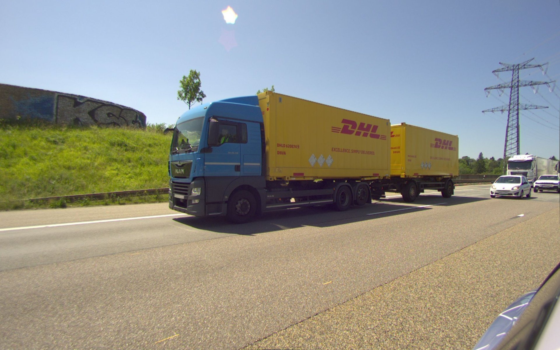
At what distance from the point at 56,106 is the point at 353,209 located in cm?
2068

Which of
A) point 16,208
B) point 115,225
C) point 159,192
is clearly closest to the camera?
point 115,225

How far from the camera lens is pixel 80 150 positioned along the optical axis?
17621mm

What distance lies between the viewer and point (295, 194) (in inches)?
386

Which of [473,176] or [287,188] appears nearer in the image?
[287,188]

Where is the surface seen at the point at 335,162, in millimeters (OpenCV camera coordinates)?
(2296, -347, 11144)

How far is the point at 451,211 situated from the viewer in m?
11.4

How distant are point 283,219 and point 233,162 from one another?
247 cm

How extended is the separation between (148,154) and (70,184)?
17.2 ft

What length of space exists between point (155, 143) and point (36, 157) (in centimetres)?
689

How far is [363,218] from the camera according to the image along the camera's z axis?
945cm

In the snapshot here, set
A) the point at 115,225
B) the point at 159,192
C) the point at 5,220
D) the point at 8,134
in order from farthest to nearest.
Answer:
the point at 8,134
the point at 159,192
the point at 5,220
the point at 115,225

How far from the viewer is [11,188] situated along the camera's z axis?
531 inches

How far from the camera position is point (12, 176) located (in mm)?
14342

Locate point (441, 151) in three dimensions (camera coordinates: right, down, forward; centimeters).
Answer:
(994, -115, 1744)

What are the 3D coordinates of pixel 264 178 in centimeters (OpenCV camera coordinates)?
(-35, 19, 897)

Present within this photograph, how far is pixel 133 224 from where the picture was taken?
810 cm

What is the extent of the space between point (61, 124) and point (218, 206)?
18.0 meters

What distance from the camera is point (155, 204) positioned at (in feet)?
44.1

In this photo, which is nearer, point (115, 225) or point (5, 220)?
point (115, 225)

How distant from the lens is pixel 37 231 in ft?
23.7

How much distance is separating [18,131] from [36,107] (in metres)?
2.46

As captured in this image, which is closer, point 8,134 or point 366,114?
point 366,114
